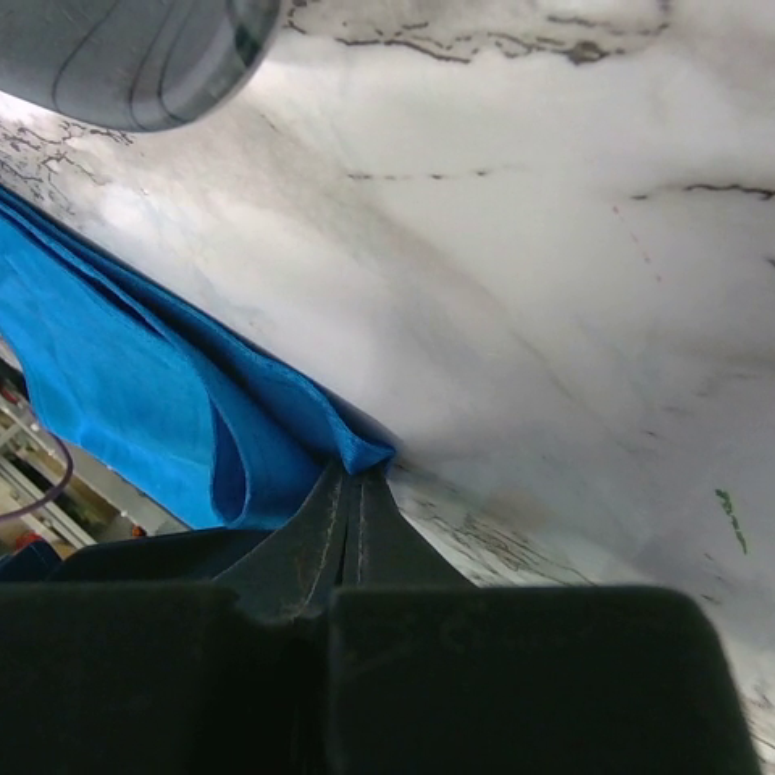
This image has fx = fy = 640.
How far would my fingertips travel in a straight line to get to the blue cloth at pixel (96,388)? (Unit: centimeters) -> The straight-line distance between the gripper tips and the blue cloth at pixel (96,388) is 18.4cm.
